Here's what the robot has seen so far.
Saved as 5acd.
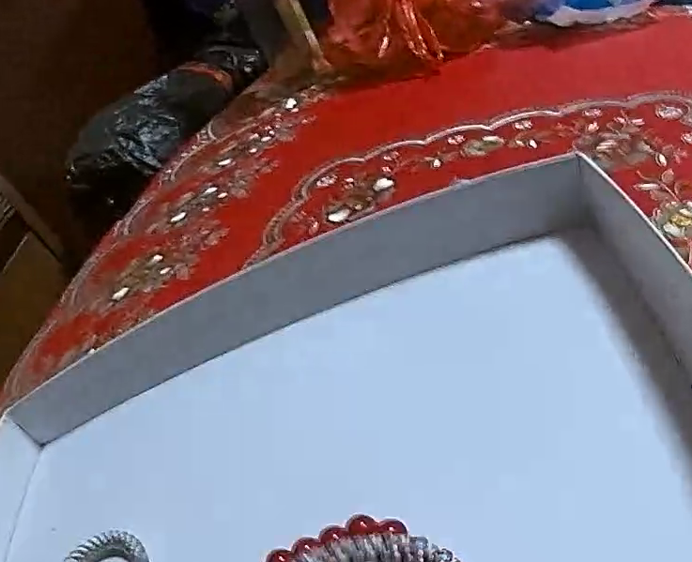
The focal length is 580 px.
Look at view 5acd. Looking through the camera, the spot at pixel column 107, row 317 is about 419mm away.
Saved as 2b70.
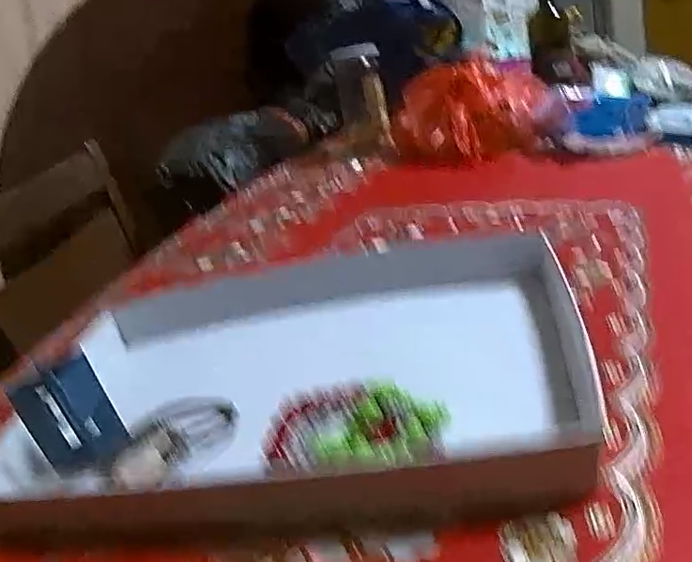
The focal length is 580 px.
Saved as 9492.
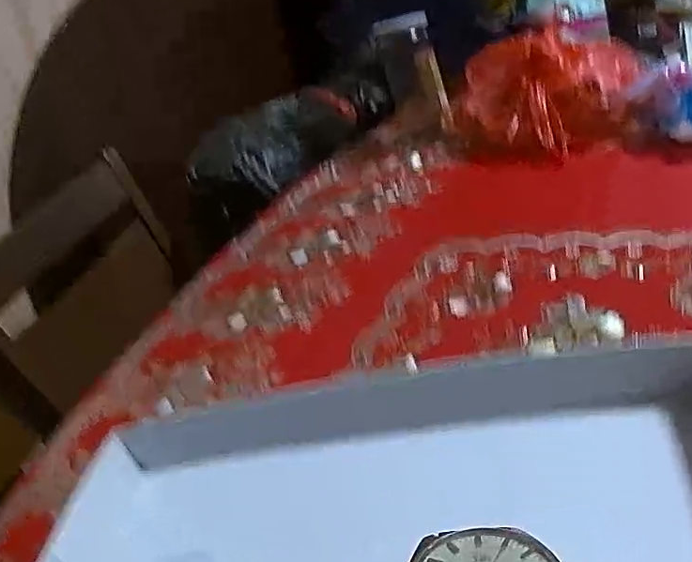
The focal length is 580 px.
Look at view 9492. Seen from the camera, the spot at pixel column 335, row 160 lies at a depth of 848mm.
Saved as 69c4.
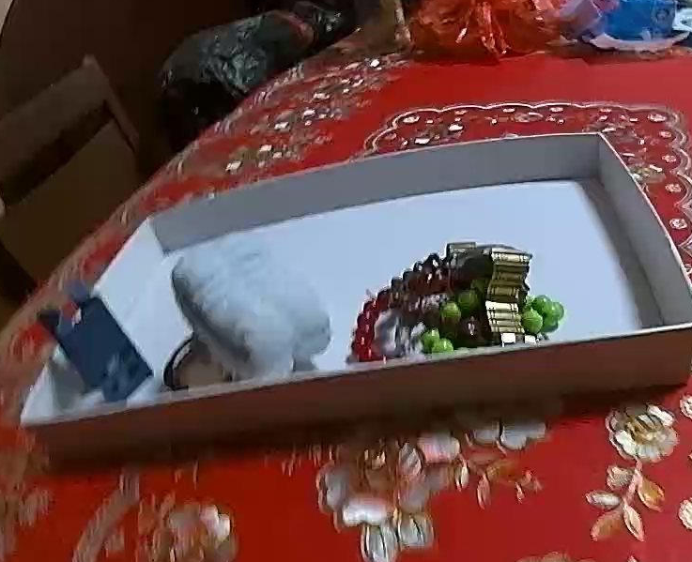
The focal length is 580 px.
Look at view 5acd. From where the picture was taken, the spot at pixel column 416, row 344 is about 220mm away.
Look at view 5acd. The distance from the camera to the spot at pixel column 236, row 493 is 201mm.
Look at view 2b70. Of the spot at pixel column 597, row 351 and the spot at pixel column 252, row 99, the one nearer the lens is the spot at pixel column 597, row 351.
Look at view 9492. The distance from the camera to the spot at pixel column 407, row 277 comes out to 441mm.
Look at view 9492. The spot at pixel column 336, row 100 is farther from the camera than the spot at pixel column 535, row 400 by 819mm.
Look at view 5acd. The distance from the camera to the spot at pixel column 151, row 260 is 463mm.
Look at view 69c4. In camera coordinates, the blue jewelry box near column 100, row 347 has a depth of 309mm.
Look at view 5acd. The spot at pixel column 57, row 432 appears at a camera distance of 308mm.
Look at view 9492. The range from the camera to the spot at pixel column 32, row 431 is 787mm.
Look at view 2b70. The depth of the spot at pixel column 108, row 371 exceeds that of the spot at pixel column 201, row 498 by 200mm.
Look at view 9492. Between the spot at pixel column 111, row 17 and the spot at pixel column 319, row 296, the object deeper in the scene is the spot at pixel column 111, row 17.
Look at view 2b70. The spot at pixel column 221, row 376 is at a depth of 362mm.
